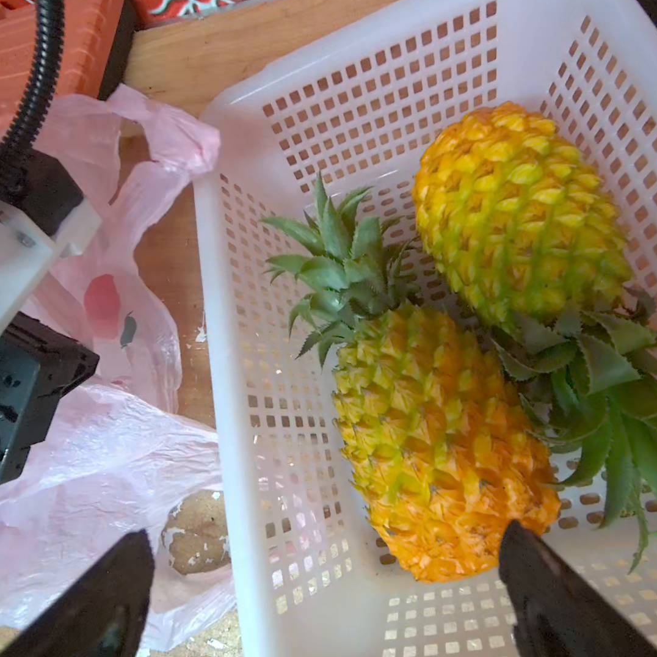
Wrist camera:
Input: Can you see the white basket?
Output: yep
